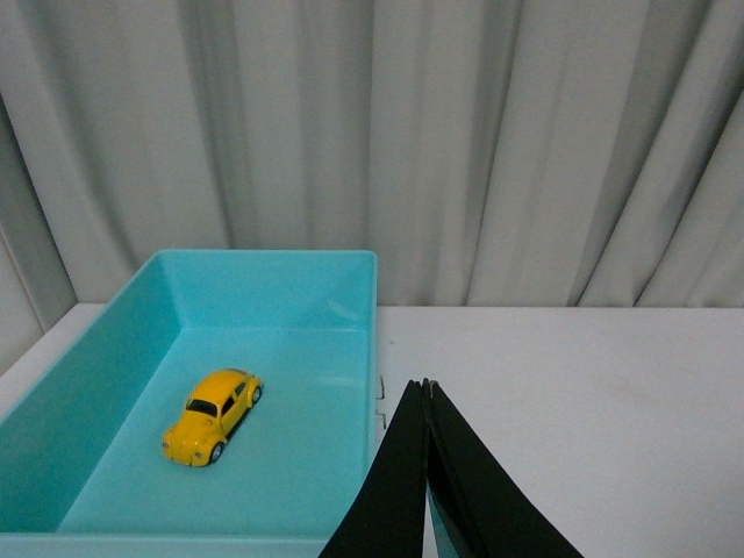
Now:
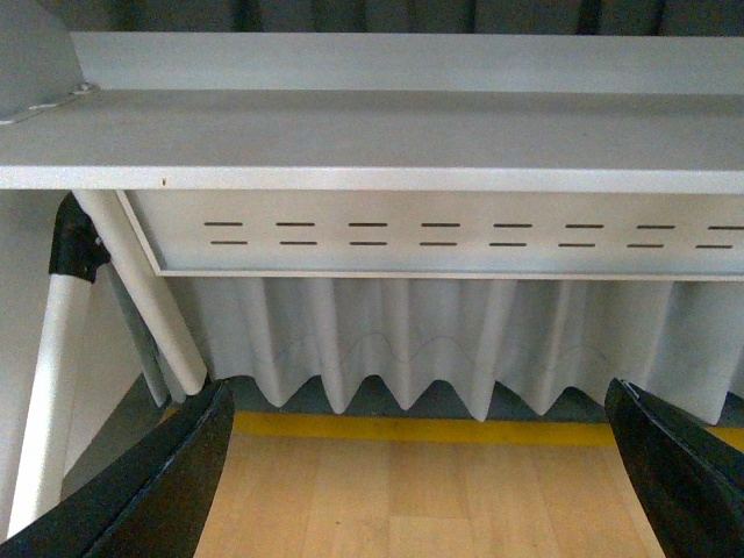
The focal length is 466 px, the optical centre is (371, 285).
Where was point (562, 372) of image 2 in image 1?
hidden
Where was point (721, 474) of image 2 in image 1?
on the gripper
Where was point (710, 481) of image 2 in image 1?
on the gripper
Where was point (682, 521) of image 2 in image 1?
on the gripper
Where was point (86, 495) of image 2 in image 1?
on the gripper
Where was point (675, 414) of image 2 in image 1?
on the gripper
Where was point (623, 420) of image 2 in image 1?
on the gripper
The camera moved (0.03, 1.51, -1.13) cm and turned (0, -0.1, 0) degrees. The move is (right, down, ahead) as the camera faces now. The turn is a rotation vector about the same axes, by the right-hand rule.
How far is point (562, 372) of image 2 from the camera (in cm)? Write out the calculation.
Match in image 1: hidden, so can't triangulate
Estimated depth ≈ 79.6 cm
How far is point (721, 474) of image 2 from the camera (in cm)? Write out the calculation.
Match in image 1: it moves with the camera, so can't triangulate
Estimated depth ≈ 7.0 cm
